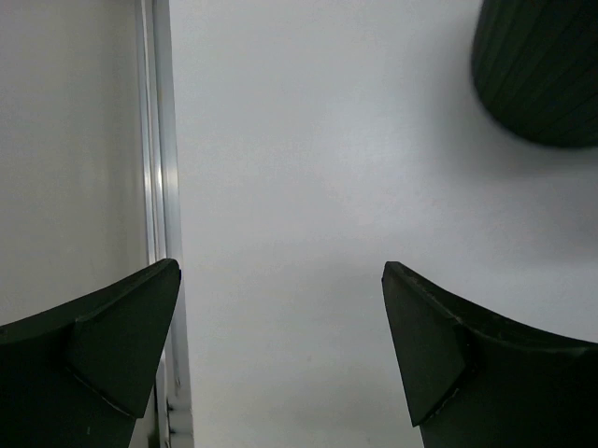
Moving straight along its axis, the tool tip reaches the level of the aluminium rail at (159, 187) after 11.4 inches.
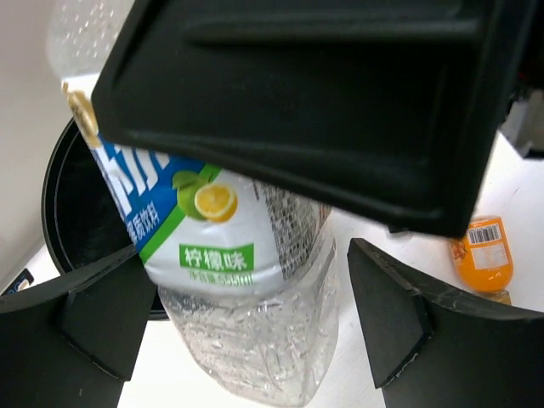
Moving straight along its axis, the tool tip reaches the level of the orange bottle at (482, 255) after 5.0 inches.
